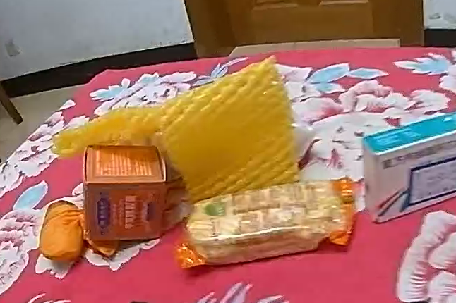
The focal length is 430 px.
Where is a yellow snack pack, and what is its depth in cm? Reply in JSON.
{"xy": [276, 220], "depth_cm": 23.2}
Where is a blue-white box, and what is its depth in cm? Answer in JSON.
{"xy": [421, 163], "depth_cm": 22.9}
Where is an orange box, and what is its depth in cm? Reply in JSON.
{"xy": [123, 180], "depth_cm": 23.6}
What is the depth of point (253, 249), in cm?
23.2
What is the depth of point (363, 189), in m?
0.27
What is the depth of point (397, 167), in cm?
22.6
